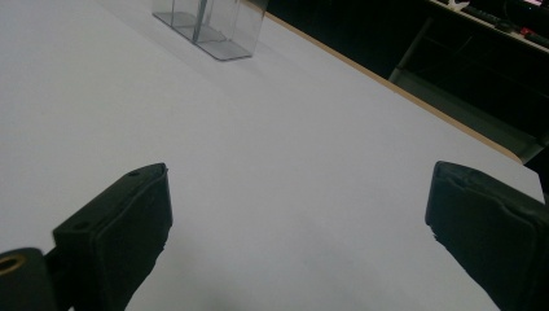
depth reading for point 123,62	25.0 cm
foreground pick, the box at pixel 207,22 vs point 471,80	the box at pixel 207,22
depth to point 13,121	16.7 cm
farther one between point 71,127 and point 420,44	point 420,44
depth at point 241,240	15.7 cm
